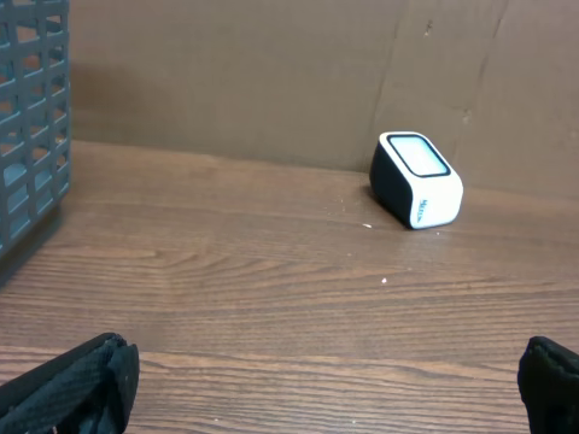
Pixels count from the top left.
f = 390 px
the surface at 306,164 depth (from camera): 63.5 cm
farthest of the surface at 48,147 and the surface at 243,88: the surface at 243,88
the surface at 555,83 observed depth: 57.0 cm
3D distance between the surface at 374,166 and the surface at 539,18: 31.5 cm
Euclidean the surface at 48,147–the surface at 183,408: 24.0 cm
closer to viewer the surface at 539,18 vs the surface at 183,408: the surface at 183,408
